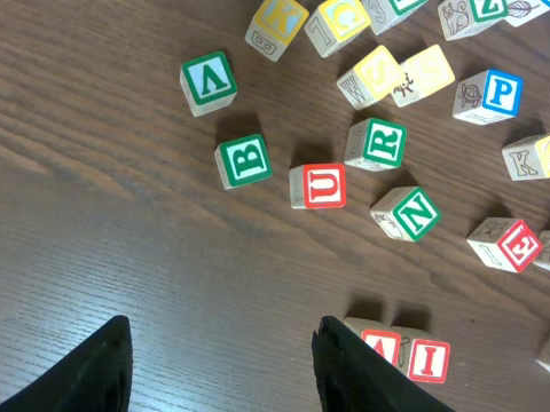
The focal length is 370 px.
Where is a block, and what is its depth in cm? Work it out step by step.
Location: (488, 95)
Endpoints: (483, 124), (493, 70)
Size in pixels = sqrt((493 - 483)**2 + (124 - 70)**2) = 55 px
True size ~ 4.1 cm
Depth = focal length * true size / size in pixels = 370 * 4.1 / 55 = 27.6 cm
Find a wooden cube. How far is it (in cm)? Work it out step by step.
Location: (540, 156)
Endpoints: (533, 137), (547, 178)
Size in pixels = sqrt((547 - 533)**2 + (178 - 137)**2) = 43 px
True size ~ 3.3 cm
Depth = focal length * true size / size in pixels = 370 * 3.3 / 43 = 28.4 cm
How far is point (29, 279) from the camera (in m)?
0.26
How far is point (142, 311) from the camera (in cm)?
26.9
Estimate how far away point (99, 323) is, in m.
0.27
